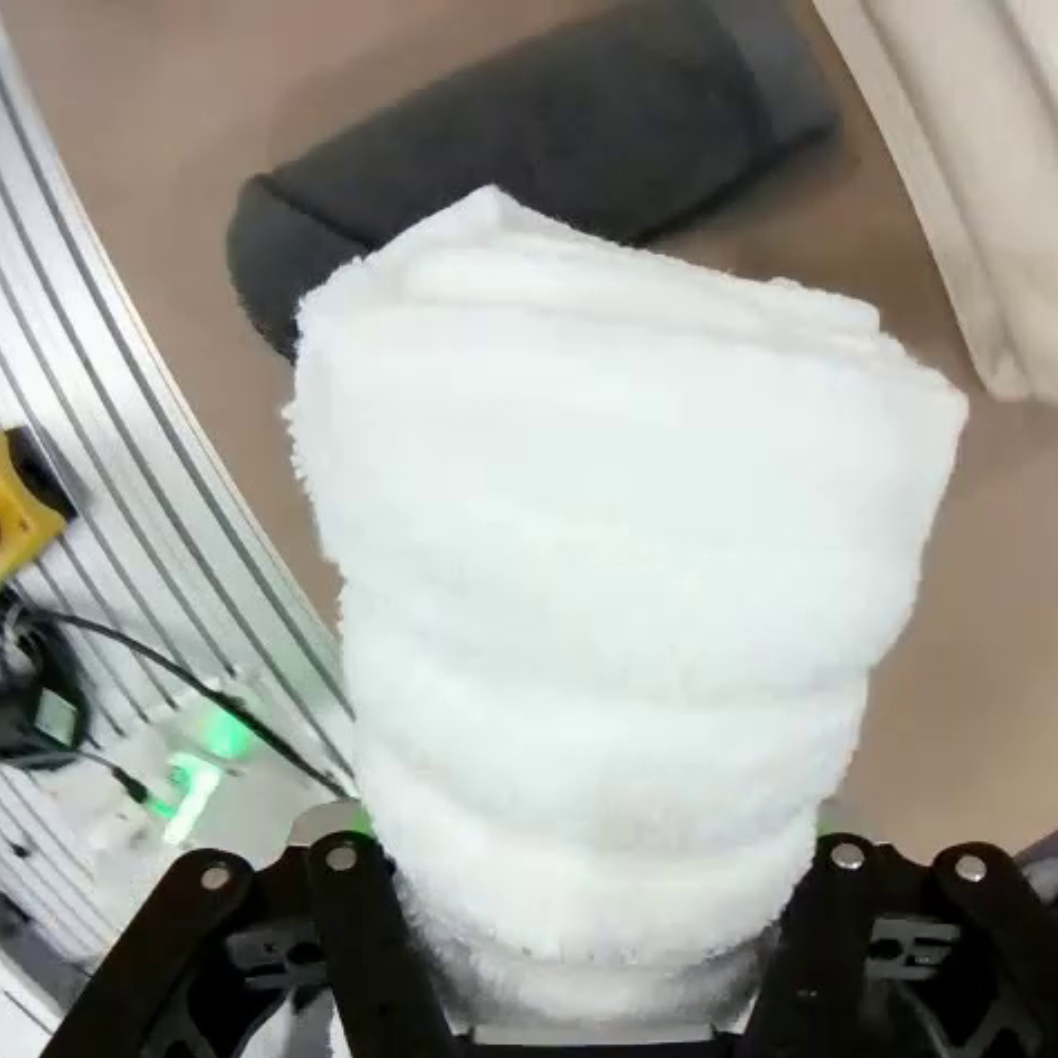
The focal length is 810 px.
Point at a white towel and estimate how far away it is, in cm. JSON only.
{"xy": [597, 581], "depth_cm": 7.4}
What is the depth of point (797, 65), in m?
0.221
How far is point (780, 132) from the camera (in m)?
0.232
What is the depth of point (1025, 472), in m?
0.354
